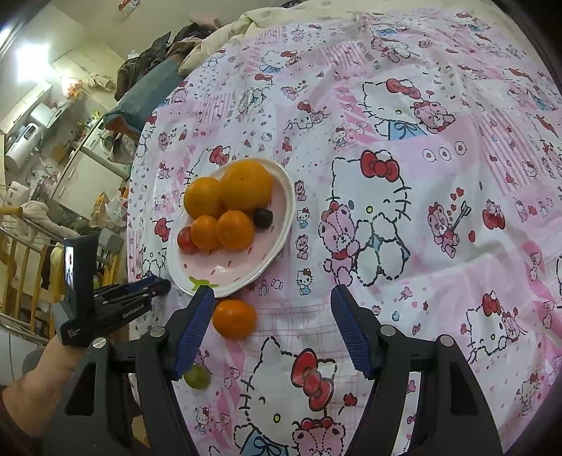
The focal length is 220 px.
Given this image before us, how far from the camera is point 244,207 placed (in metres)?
0.24

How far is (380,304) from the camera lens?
15.5cm

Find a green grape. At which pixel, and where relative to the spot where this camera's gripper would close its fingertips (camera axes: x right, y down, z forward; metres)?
(197,375), offset (-0.082, 0.119, 0.060)

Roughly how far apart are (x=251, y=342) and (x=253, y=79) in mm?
466

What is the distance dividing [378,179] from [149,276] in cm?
33.4

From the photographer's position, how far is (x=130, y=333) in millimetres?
274

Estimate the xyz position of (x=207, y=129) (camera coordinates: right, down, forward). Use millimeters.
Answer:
(-137, -220, 405)

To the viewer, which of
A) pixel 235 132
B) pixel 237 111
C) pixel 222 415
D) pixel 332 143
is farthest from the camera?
pixel 237 111

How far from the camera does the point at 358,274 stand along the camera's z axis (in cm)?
17.7

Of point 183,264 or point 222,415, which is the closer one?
point 222,415

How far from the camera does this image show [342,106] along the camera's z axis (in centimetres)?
25.8

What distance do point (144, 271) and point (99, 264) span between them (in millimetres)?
2081

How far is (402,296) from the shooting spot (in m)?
0.15

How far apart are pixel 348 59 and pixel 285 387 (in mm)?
497

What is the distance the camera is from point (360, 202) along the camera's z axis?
197 millimetres

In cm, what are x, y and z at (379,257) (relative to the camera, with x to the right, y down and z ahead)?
(9.3, 2.1, 17.1)

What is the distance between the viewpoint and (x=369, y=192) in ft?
0.64

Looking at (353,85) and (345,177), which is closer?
(345,177)
